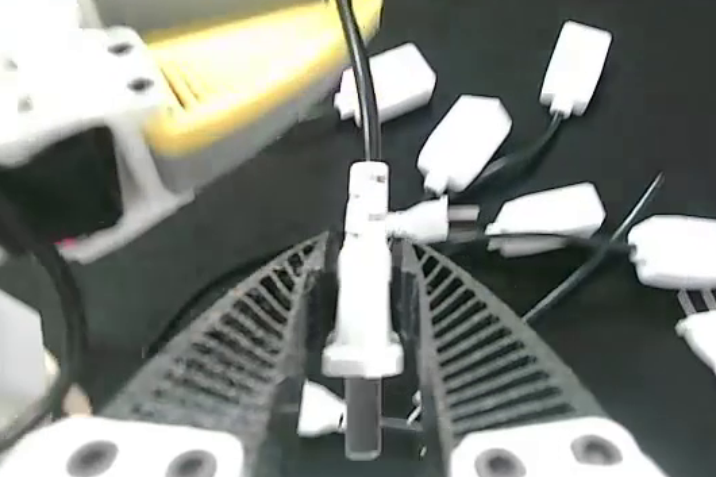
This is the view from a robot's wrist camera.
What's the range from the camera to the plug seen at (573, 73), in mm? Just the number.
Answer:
350
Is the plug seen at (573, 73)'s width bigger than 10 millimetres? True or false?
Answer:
True.
